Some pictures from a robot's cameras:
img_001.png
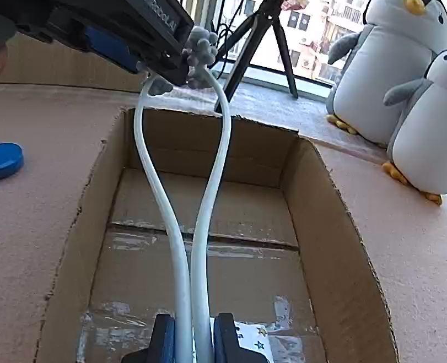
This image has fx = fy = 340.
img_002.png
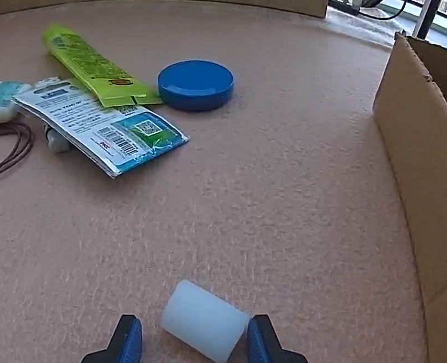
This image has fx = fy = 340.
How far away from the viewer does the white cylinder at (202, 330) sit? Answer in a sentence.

From the look of it, the white cylinder at (202, 330) is 10.9cm from the camera.

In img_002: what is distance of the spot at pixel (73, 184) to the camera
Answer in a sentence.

The spot at pixel (73, 184) has a depth from the camera of 16.5cm.

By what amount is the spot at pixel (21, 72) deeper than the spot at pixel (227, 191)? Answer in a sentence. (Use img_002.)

The spot at pixel (21, 72) sits deeper in the scene than the spot at pixel (227, 191), by 8.5cm.

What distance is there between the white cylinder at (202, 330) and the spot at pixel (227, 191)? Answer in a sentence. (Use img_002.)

Going straight from the white cylinder at (202, 330) to the spot at pixel (227, 191) covers 7.5cm.

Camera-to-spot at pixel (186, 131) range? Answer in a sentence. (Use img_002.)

Seen from the camera, the spot at pixel (186, 131) lies at a depth of 19.7cm.

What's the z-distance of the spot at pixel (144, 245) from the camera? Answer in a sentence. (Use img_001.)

The scene depth at the spot at pixel (144, 245) is 24.1cm.

